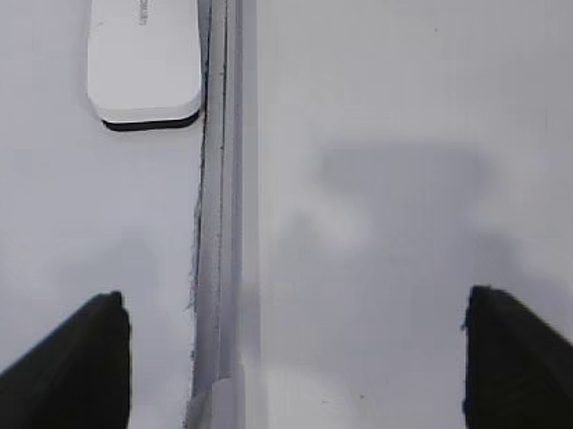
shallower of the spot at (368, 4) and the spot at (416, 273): The spot at (416, 273).
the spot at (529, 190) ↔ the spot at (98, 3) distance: 279 mm.
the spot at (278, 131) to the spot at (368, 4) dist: 134 mm.
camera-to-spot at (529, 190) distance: 384 mm.
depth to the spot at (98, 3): 419 mm.
